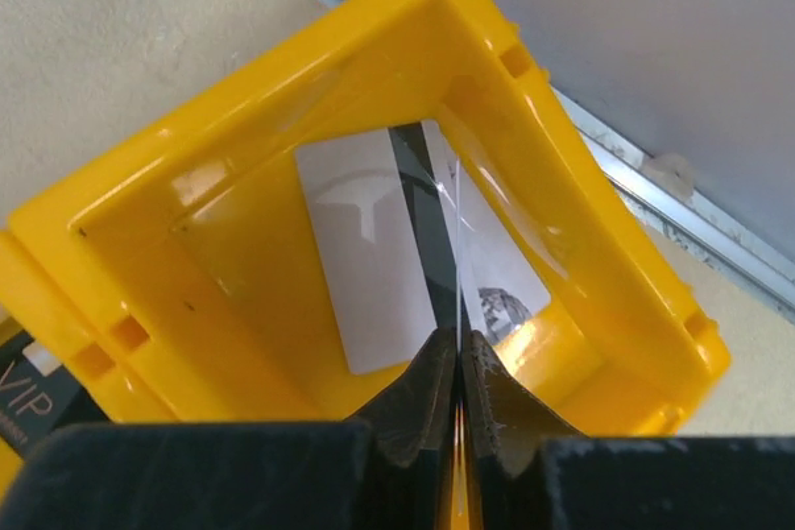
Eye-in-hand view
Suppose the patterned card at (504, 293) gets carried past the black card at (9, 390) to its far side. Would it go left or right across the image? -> left
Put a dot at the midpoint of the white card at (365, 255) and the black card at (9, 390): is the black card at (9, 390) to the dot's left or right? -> left
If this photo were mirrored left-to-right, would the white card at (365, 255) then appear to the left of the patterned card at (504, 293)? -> no
